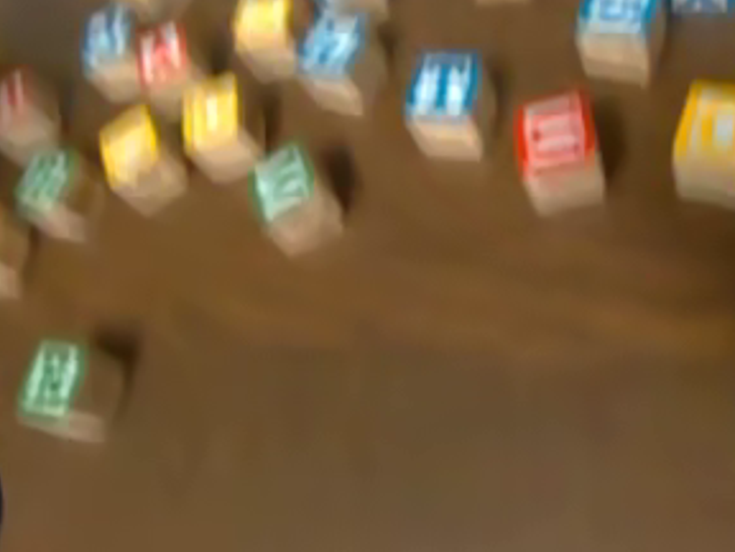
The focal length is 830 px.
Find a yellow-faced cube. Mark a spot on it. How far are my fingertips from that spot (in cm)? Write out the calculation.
Where the fingertips would meet: pixel (385, 467), depth ≈ 9.5 cm
Yellow-faced cube: pixel (720, 152), depth ≈ 30.3 cm
Ahead = object depth - fingertip depth = 30.3 - 9.5 = 20.8 cm
Right of the fingertips ≈ 12.2 cm
Down from the fingertips ≈ -3.9 cm
Total distance = √(ahead² + right² + down²) = √(20.8² + 12.2² + (-3.9)²) = 24.4 cm
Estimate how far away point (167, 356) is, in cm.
38.3
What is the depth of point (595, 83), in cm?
37.3
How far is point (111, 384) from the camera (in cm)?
37.6
